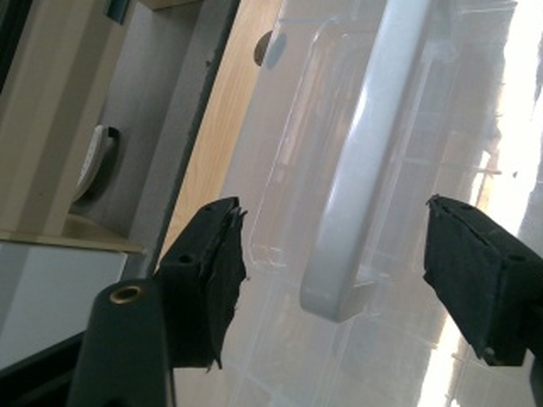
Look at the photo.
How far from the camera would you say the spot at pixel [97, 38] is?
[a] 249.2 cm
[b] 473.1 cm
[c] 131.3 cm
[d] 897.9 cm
c
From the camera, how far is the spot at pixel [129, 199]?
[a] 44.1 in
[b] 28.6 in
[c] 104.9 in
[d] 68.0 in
d
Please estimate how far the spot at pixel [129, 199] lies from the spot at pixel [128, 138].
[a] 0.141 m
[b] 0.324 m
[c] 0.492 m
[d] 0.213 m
b
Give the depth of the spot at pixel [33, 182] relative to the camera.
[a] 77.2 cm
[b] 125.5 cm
b
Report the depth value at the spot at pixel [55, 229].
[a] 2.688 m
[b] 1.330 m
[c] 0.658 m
b
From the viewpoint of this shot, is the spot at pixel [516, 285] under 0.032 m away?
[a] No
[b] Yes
a
